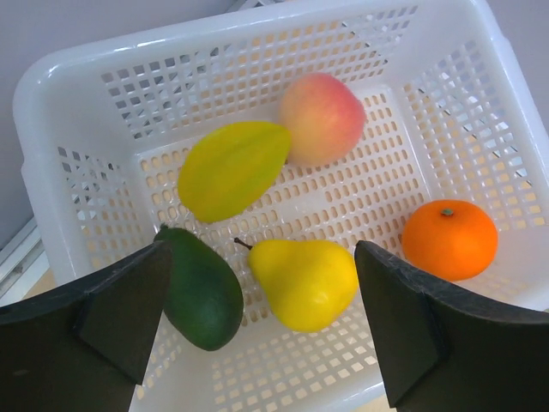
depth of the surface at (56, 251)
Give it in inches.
The camera is separated from the surface at (56, 251) by 7.2 in.
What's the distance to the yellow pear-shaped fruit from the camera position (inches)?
The distance from the camera to the yellow pear-shaped fruit is 9.3 in.
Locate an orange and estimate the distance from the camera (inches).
(449, 239), 10.3 in
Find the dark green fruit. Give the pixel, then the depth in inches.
(202, 287), 9.2 in
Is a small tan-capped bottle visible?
no
